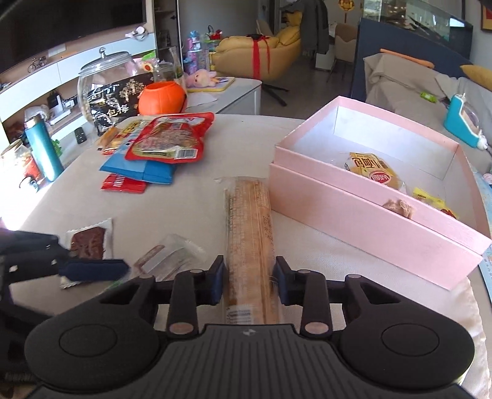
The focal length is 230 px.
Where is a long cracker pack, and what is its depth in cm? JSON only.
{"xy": [248, 227], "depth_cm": 14.7}
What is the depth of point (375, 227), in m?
0.157
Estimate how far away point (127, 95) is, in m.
0.620
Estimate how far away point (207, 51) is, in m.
2.784
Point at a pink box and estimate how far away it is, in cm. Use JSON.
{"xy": [363, 214], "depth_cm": 15.8}
